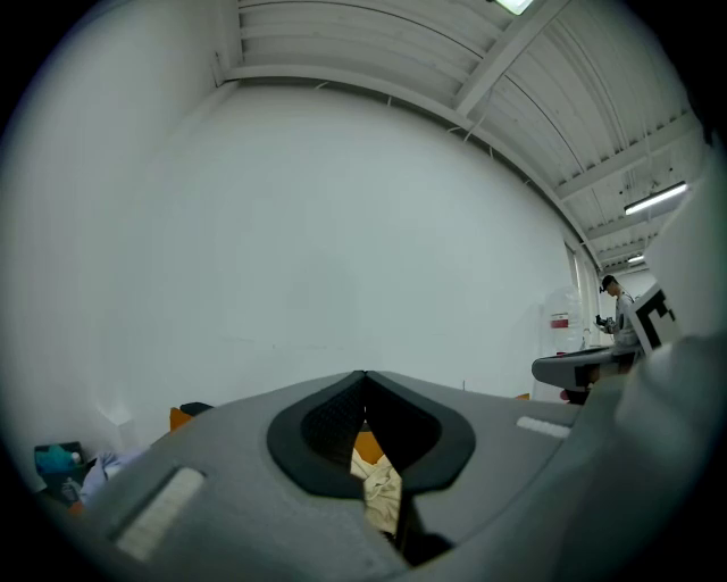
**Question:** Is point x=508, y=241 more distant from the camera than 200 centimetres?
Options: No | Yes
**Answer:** No

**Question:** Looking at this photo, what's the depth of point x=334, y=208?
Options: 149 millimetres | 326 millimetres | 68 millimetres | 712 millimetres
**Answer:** 712 millimetres

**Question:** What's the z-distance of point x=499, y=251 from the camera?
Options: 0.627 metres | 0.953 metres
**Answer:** 0.953 metres

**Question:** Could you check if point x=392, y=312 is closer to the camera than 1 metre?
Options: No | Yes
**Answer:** Yes

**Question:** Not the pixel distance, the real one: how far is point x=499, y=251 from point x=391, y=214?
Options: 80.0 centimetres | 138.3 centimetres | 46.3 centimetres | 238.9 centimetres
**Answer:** 80.0 centimetres

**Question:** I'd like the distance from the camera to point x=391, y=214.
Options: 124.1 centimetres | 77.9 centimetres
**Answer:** 77.9 centimetres

